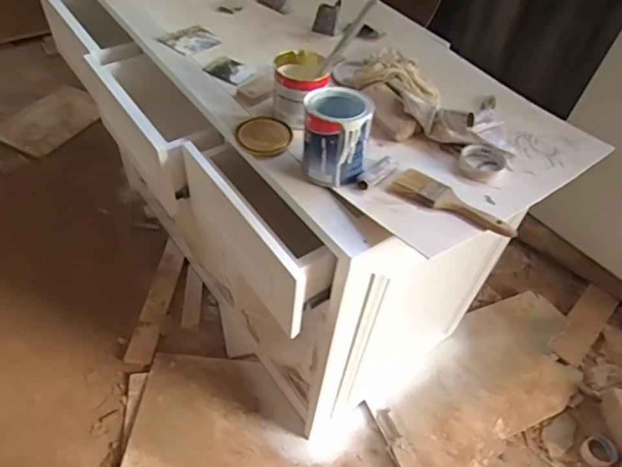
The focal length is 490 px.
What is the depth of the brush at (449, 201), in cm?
78.6
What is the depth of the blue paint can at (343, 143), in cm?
80.9
